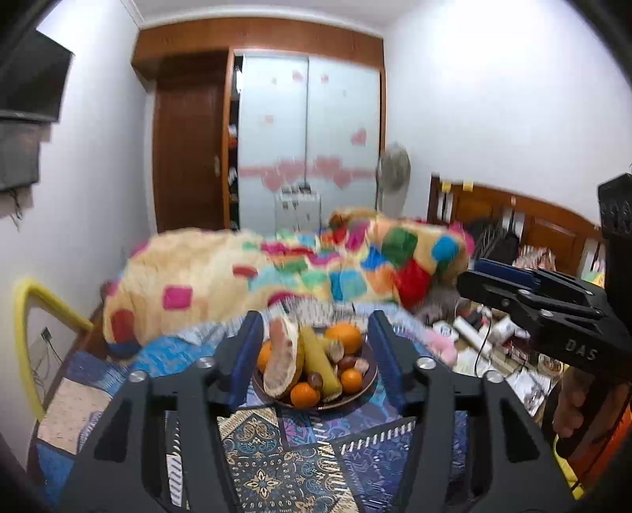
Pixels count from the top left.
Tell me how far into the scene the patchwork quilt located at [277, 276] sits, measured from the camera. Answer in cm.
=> It's roughly 71.3 centimeters from the lens.
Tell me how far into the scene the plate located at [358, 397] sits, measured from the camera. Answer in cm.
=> It's roughly 29.7 centimeters from the lens.
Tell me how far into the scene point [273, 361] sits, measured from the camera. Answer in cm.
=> It's roughly 29.1 centimeters from the lens.
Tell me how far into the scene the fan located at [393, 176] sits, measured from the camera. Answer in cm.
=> It's roughly 182.4 centimeters from the lens.
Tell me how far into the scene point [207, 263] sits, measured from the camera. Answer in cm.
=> It's roughly 77.9 centimeters from the lens.
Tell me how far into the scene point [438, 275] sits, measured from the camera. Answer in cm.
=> It's roughly 72.4 centimeters from the lens.
